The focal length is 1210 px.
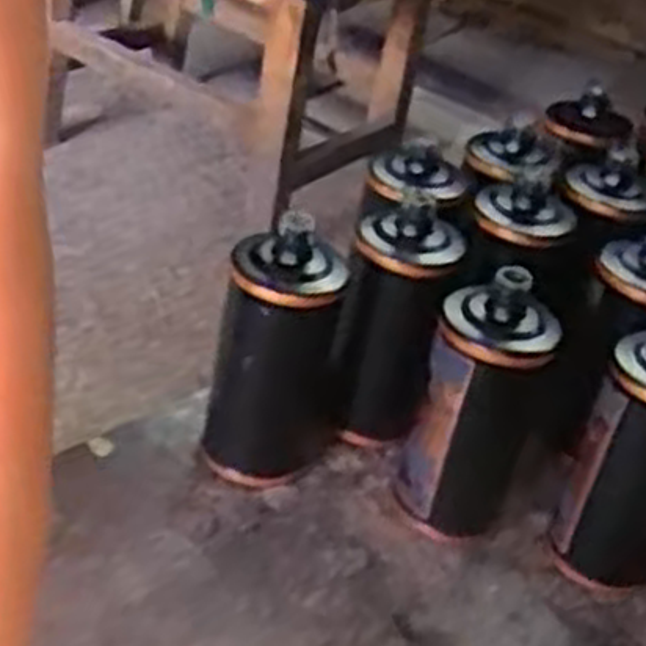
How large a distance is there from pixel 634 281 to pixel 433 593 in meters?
0.263

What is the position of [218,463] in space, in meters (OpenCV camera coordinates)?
(-0.074, 0.100, 0.858)

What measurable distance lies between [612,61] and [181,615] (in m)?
1.504

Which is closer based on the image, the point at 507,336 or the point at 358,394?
the point at 507,336

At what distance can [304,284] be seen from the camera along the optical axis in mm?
812

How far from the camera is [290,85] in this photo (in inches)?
48.23

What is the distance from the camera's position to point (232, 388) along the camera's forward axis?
825 millimetres

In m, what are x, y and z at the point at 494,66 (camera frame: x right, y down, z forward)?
(0.257, -0.384, 1.837)

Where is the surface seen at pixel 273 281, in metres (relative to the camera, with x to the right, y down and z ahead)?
(-0.032, -0.027, 0.788)

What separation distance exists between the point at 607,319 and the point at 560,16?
1.286m

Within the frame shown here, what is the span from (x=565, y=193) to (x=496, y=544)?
0.965 feet

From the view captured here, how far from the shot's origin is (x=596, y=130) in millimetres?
1046

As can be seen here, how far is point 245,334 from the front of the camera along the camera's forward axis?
2.660ft

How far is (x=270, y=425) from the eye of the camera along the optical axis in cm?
86.0

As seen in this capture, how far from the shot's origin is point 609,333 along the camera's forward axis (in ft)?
3.000

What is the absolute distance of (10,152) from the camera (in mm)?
297

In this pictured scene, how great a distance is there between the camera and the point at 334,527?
833 millimetres

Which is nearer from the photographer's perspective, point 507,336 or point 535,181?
point 507,336

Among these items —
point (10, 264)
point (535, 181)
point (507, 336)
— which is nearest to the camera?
point (10, 264)

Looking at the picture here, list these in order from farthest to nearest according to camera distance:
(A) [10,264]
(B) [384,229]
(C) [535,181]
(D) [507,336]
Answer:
1. (C) [535,181]
2. (B) [384,229]
3. (D) [507,336]
4. (A) [10,264]

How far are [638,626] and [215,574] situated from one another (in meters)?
0.281

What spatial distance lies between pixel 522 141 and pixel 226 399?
0.344m

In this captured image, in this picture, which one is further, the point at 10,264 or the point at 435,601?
the point at 435,601
